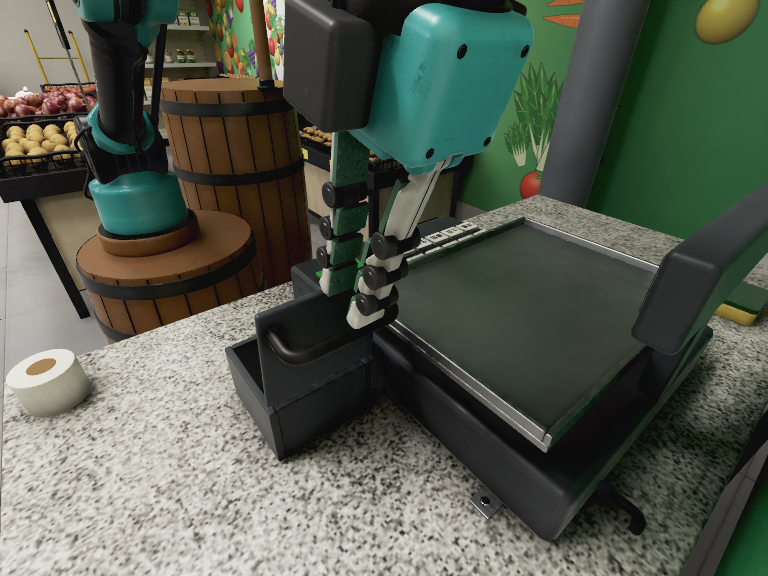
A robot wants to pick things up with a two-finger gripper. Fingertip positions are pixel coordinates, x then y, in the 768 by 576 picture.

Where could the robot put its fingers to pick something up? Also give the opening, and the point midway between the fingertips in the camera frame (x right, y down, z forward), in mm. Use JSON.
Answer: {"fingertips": [[8, 408], [94, 366]], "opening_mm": 85, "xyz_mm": [-392, 117, 457]}

